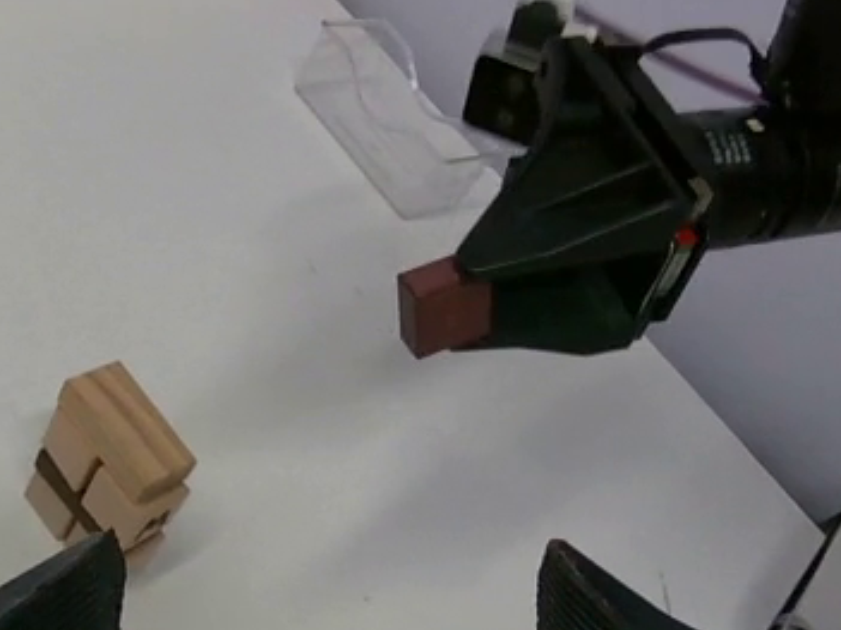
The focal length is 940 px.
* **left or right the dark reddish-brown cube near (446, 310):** right
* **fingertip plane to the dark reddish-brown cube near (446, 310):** 15.5 cm
